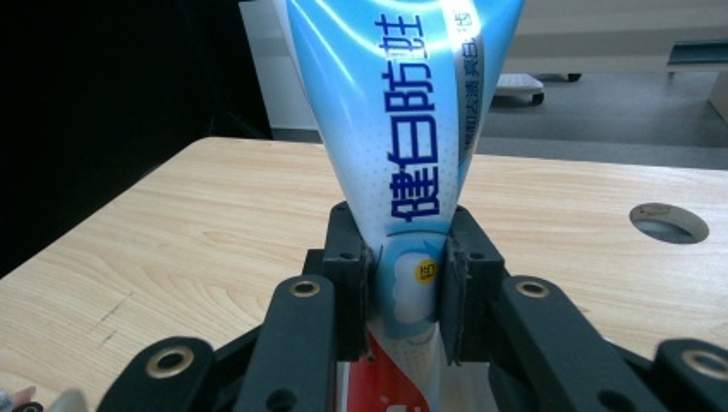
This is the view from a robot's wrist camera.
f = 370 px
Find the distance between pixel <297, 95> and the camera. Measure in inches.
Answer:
62.9
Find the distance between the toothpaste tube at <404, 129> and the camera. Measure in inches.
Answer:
3.0
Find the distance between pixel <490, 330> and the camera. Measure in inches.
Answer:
3.0
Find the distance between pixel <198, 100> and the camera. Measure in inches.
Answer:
55.0
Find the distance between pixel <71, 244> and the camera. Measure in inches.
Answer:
14.8
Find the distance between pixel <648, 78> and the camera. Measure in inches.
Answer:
72.3
